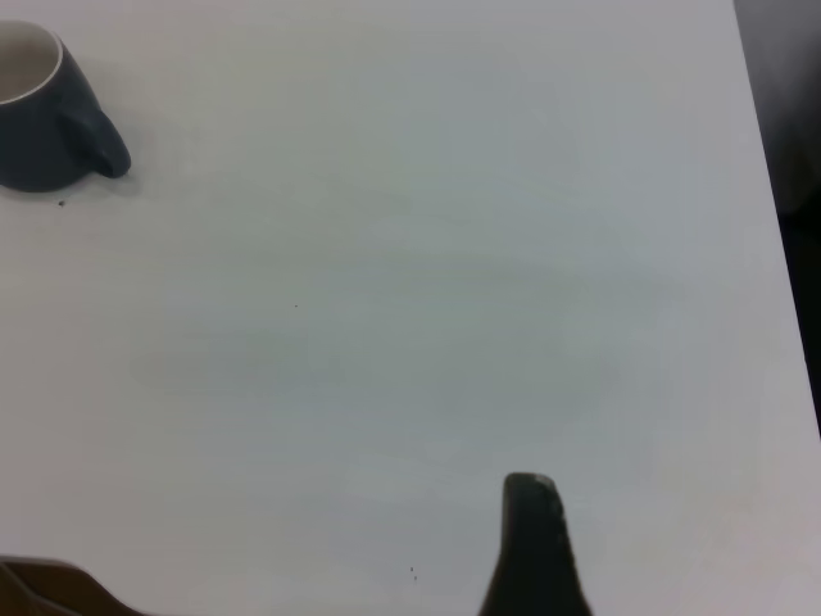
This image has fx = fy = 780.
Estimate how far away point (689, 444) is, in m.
0.48
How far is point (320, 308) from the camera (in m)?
0.52
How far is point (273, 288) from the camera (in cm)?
52.4
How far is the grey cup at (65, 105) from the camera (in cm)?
52.9
